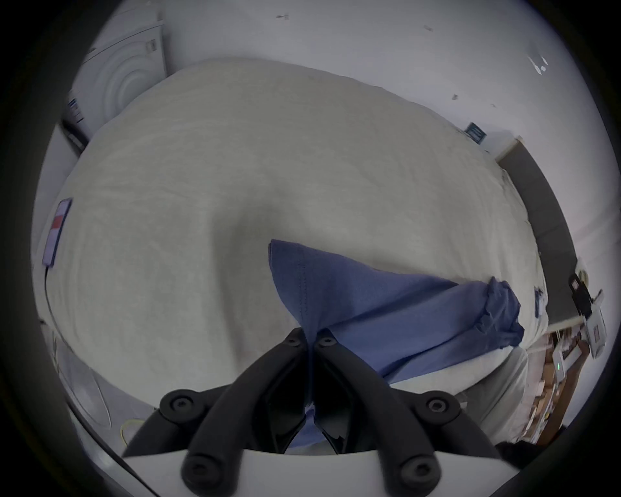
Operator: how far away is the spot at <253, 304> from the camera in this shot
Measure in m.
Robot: 0.203 metres.
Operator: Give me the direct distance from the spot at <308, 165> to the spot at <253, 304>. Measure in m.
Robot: 0.234 metres.
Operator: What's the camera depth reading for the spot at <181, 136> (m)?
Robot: 0.260 metres.
